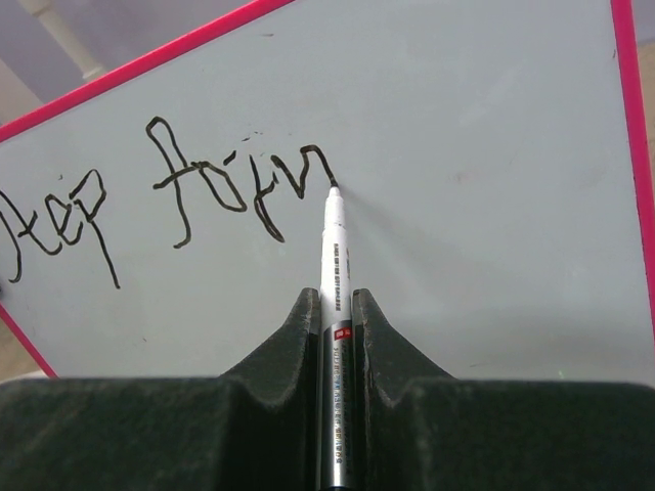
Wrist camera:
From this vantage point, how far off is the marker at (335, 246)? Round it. Around 16 cm.
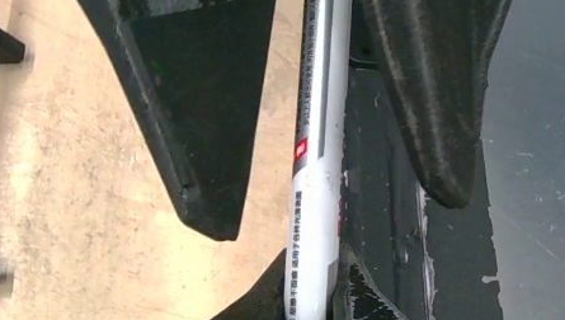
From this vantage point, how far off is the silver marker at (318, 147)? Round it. Around 11 cm.
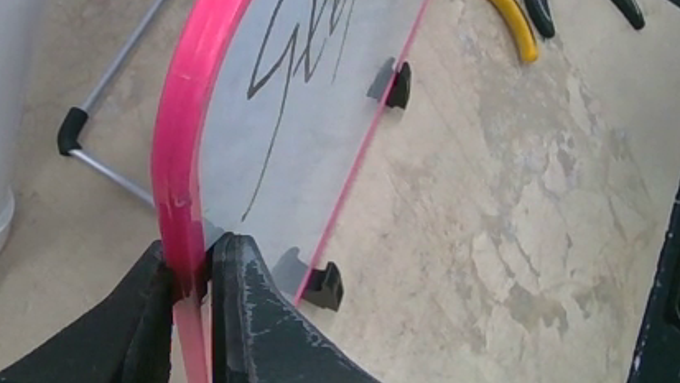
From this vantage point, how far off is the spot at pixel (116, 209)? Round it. Around 36 cm.
